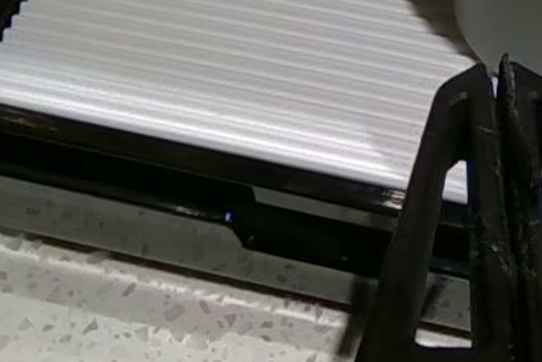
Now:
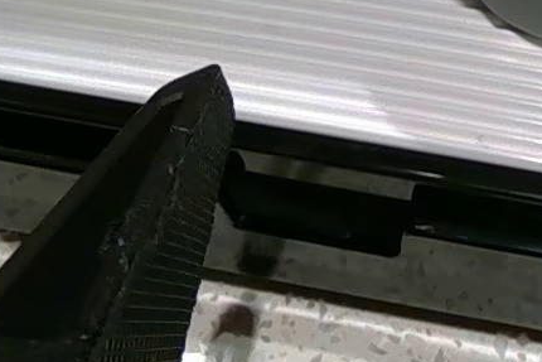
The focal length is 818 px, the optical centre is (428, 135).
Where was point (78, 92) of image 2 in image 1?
[105, 125]
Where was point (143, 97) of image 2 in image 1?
[163, 132]
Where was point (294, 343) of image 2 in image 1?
[292, 343]
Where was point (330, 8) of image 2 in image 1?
[334, 50]
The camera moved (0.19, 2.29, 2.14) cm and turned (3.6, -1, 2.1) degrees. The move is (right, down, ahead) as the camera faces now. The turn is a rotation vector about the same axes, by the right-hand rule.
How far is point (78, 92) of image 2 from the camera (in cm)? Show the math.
Same point in image 1: (105, 125)
Lens distortion: small
Corrected for the turn = (105, 125) rotated by (-3.6, 1, -2.1) degrees = (122, 188)
Shift in y = 188 - 92 = 96 px
Pixels from centre = 188 - 135 = 53 px
Depth = (focal length × move down - pixels from centre × move ahead) / shift = (818 × 2.29 - 53 × 2.14) / 96 = (1873.22 - 113.42) / 96 = 1759.8 / 96 = 18.3 cm
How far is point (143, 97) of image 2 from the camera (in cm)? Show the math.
Same point in image 1: (163, 132)
Lens distortion: small
Corrected for the turn = (163, 132) rotated by (-3.6, 1, -2.1) degrees = (179, 193)
Shift in y = 193 - 97 = 96 px
Pixels from centre = 193 - 135 = 58 px
Depth = (focal length × move down - pixels from centre × move ahead) / shift = (818 × 2.29 - 58 × 2.14) / 96 = (1873.22 - 124.12) / 96 = 1749.1 / 96 = 18.2 cm
